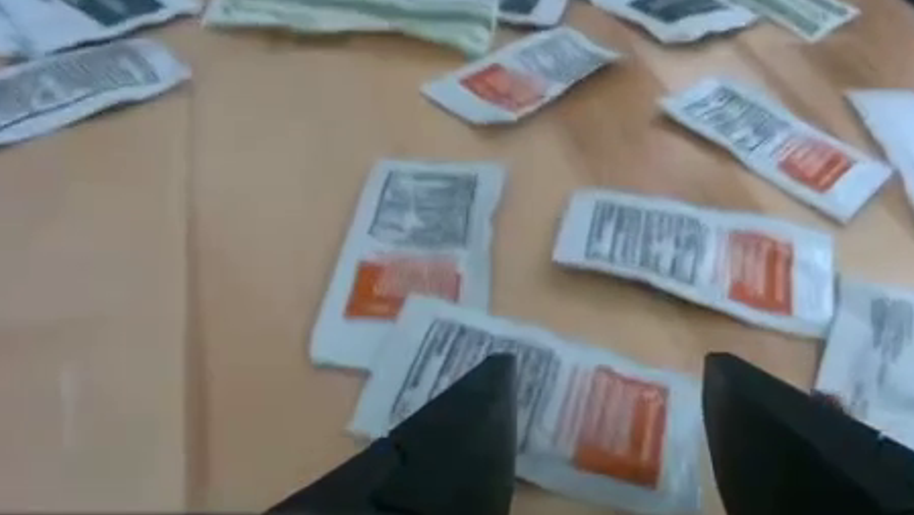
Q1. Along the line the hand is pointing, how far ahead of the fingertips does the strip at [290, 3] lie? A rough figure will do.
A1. Roughly 0.13 m ahead of the tips.

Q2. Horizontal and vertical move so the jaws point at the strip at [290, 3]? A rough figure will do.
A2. That's 0.09 m left and 0.06 m up.

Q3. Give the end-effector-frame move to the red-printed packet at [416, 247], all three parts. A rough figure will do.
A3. Shift 0.04 m left, 0.01 m up and 0.04 m forward.

